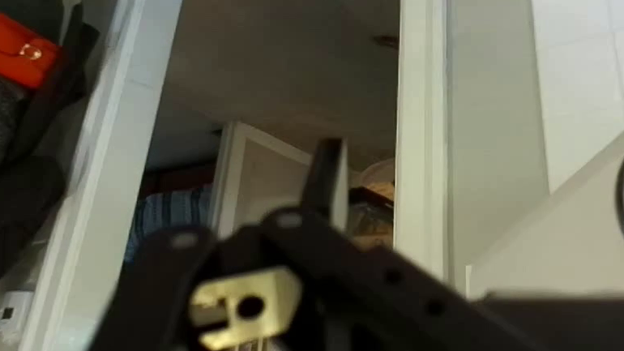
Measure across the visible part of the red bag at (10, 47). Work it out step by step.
Real span ~ 12.1 cm
Endpoints: (0, 75), (20, 24)
Span in the image = sqrt((20 - 0)**2 + (75 - 24)**2) = 55 px
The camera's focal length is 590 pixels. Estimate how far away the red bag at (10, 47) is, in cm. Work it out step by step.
Depth = focal length * real span / span in the image = 590 * 12.1 / 55 = 129.8 cm
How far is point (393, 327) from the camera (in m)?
0.08
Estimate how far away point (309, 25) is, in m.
2.93
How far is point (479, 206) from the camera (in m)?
0.86
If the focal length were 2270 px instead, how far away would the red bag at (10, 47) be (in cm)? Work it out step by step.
Depth = focal length * real span / span in the image = 2270 * 12.1 / 55 = 499.4 cm
